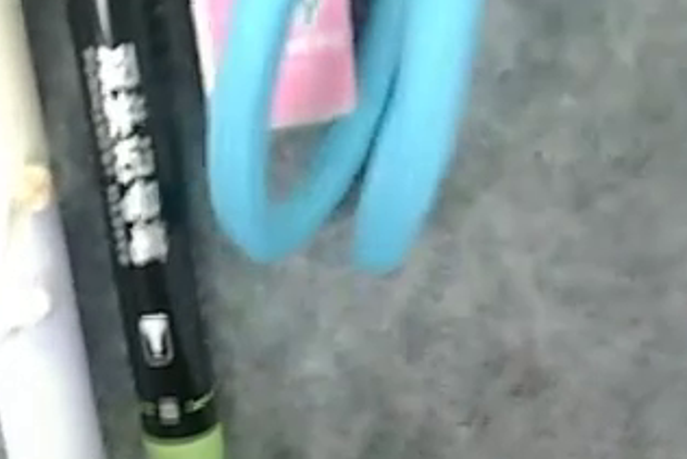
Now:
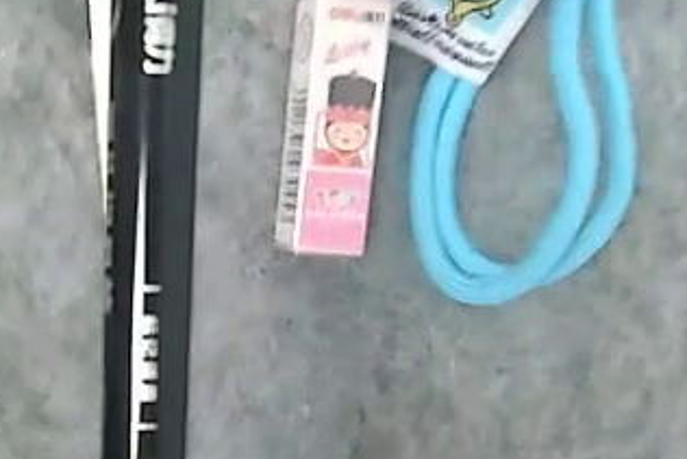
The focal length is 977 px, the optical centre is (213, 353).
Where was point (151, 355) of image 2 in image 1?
moved
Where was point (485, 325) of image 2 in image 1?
[614, 241]
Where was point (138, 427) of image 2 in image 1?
moved
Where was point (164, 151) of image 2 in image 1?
moved
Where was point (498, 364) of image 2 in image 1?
[632, 309]
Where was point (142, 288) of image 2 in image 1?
moved
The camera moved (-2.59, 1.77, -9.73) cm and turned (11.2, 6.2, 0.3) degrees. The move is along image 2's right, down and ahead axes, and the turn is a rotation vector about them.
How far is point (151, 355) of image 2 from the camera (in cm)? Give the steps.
In image 1: it moved, so can't triangulate
Depth by eye ~ 12.5 cm
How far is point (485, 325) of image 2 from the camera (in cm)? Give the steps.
In image 1: (614, 241)
Lens distortion: small
Corrected for the turn = (614, 241) rotated by (-11.2, -6.2, -0.3) degrees = (494, 432)
Parallax in y = 432 - 325 = 107 px
Pixels from centre = 432 - 353 = 79 px
Depth = (focal length * move down - pixels from centre * move ahead) / parallax = (977 * 1.77 - 79 * (-9.73)) / 107 = (1729.29 - (-768.67)) / 107 = 2497.96 / 107 = 23.3 cm
